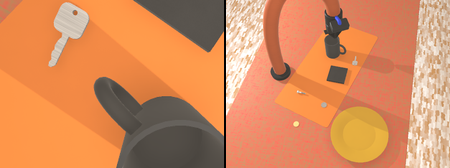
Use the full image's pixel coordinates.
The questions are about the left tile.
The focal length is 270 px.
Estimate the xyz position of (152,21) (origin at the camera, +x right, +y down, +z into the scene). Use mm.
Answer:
(33, -50, 226)

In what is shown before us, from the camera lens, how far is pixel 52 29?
23.6 centimetres

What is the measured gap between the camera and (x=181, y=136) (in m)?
0.226

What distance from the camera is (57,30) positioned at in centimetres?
23.6

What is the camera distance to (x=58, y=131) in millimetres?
243

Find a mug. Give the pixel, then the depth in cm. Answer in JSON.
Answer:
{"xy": [171, 146], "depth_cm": 22.8}

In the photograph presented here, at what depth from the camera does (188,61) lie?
0.225 m

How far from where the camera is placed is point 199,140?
22.5cm

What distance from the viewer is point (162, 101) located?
0.201 metres

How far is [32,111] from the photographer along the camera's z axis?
24.4 centimetres

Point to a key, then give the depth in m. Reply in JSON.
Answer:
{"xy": [68, 27], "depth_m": 0.231}
